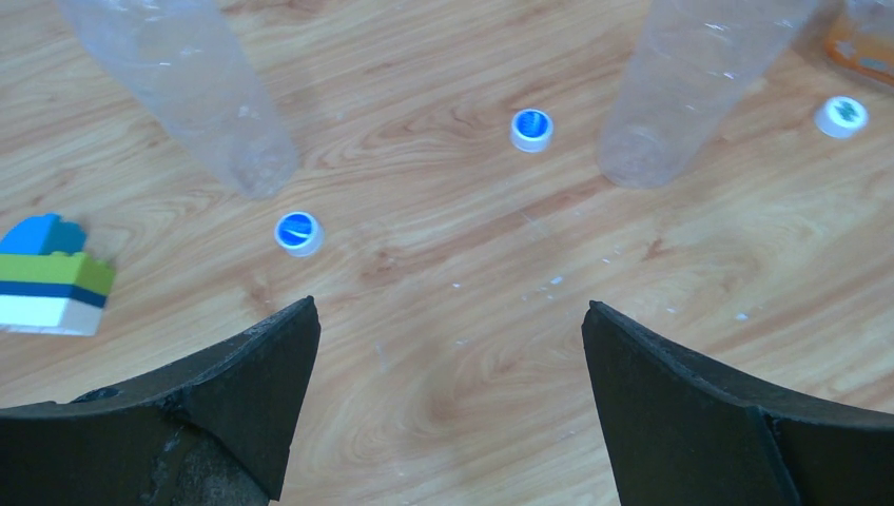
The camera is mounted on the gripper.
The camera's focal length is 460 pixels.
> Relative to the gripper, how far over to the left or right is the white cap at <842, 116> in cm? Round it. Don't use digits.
Thirty centimetres to the right.
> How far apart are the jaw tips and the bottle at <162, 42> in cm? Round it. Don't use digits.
Nineteen centimetres.
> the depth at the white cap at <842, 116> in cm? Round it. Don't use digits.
Thirty-four centimetres.
